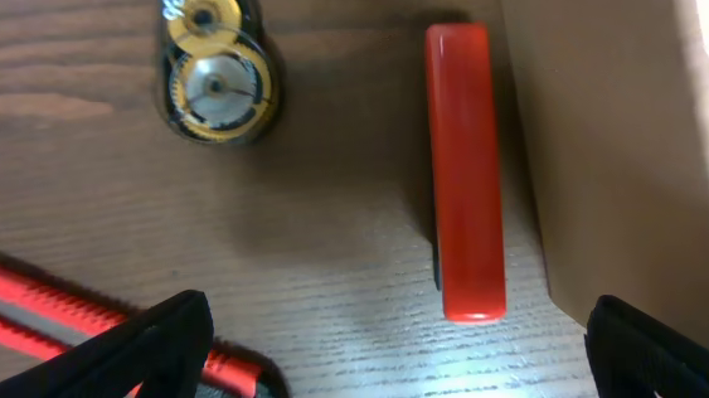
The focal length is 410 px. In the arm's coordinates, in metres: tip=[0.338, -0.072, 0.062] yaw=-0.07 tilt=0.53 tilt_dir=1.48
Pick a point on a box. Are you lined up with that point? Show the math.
Box: pixel (650, 236)
Spot straight below the gripper: (393, 267)
Offset right in the image ~ 0.059 m
Offset up in the image ~ 0.019 m
Image right, in the arm's axes = (cos(yaw), sin(yaw)) = (cos(-0.07), sin(-0.07)) = (0.998, -0.070)
Image up, in the arm's axes = (-sin(yaw), cos(yaw)) = (0.070, 0.998)
Move = offset right * image right + offset up * image up = 0.059 * (0.998, -0.070) + 0.019 * (0.070, 0.998) = (0.060, 0.015) m
Target = tip + move = (0.338, -0.072) + (0.060, 0.015) = (0.398, -0.057) m
Length of the move = sqrt(0.060**2 + 0.015**2) = 0.062 m
Lined up (within 0.02 m)? 0.062 >= 0.02, so no
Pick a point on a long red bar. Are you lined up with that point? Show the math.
Long red bar: pixel (457, 47)
Spot straight below the gripper: (393, 267)
Offset right in the image ~ 0.021 m
Offset up in the image ~ 0.079 m
Image right, in the arm's axes = (cos(yaw), sin(yaw)) = (cos(-0.07), sin(-0.07)) = (0.998, -0.070)
Image up, in the arm's axes = (-sin(yaw), cos(yaw)) = (0.070, 0.998)
Move = offset right * image right + offset up * image up = 0.021 * (0.998, -0.070) + 0.079 * (0.070, 0.998) = (0.026, 0.077) m
Target = tip + move = (0.338, -0.072) + (0.026, 0.077) = (0.364, 0.005) m
Length of the move = sqrt(0.026**2 + 0.077**2) = 0.081 m
Lined up (within 0.02 m)? 0.081 >= 0.02, so no
